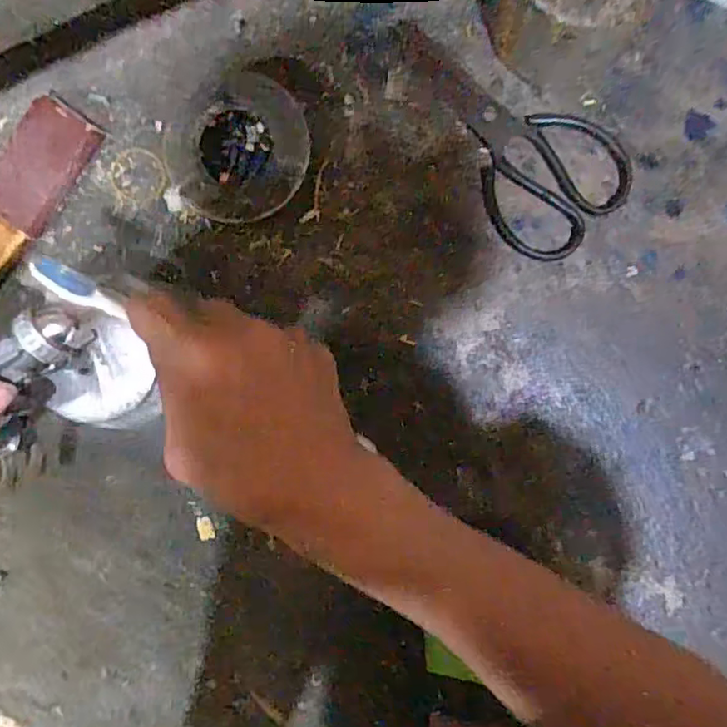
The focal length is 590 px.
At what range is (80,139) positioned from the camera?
449 millimetres

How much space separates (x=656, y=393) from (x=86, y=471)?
0.458 m

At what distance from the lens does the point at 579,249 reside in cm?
45.2

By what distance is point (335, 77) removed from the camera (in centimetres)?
45.7

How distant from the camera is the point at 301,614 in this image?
0.484 metres

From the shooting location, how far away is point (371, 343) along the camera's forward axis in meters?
0.466

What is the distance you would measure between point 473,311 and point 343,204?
13.1 cm

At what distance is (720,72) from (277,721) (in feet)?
2.009

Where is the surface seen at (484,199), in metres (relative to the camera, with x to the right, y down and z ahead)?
(0.092, -0.126, 0.451)

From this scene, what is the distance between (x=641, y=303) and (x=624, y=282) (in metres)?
0.021

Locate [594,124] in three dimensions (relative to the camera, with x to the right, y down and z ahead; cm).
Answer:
(17.3, -18.0, 44.3)

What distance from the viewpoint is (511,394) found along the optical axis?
461mm

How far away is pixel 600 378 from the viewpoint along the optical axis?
17.89 inches

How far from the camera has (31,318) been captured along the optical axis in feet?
0.903

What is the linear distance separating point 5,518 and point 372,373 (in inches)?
13.03

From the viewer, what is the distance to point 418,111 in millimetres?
453

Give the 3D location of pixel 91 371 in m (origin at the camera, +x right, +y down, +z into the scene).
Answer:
(-0.161, 0.005, 0.350)

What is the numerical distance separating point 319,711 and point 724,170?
1.730 feet
